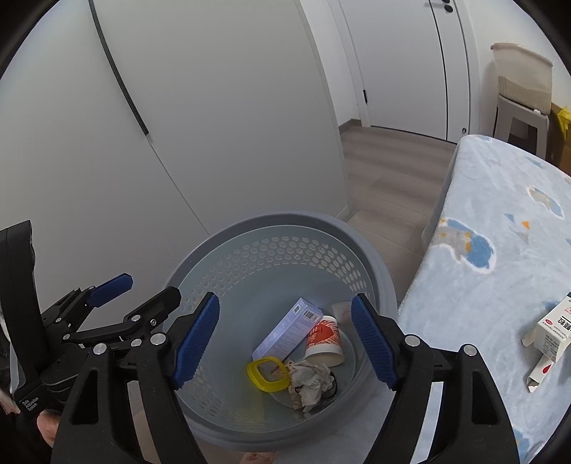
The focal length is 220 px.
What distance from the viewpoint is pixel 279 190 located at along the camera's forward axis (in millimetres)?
593

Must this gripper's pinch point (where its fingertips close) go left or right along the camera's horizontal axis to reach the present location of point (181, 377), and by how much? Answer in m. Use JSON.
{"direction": "left", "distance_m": 0.039}

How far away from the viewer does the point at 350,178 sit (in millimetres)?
1077

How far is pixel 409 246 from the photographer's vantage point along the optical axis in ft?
2.322

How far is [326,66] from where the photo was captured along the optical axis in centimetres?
109.8

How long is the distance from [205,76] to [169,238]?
0.358 m

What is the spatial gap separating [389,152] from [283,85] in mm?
950

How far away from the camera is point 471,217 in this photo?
0.188 meters

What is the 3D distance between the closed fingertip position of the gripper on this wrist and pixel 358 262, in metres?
0.105

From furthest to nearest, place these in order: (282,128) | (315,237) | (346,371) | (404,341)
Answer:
(282,128) → (346,371) → (315,237) → (404,341)

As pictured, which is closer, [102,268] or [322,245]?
[322,245]

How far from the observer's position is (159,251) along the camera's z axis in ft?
1.410

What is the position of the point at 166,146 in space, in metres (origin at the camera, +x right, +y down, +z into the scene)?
(-0.231, -0.180, 0.353)

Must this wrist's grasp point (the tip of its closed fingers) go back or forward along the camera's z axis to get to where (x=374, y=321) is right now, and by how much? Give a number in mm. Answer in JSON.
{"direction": "back", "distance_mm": 41}

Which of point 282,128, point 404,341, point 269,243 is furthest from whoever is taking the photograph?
point 282,128

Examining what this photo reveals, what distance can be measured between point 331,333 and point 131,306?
46.1 centimetres

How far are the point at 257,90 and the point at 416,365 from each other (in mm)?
542

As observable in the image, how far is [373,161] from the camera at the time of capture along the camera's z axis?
1131mm

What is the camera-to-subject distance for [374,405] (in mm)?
114

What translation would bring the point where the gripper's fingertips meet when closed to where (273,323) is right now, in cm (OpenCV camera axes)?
(-2.3, 12.1, 26.1)

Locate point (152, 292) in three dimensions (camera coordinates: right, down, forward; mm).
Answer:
(-322, 130, 448)

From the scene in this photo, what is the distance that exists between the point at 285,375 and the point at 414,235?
68.3cm

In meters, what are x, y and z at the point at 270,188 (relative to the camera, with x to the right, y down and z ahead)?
(-0.040, -0.135, 0.571)

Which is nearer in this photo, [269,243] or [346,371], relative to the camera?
[269,243]

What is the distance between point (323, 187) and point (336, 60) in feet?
3.780

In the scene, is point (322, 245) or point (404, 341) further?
point (322, 245)

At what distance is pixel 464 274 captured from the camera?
15.4cm
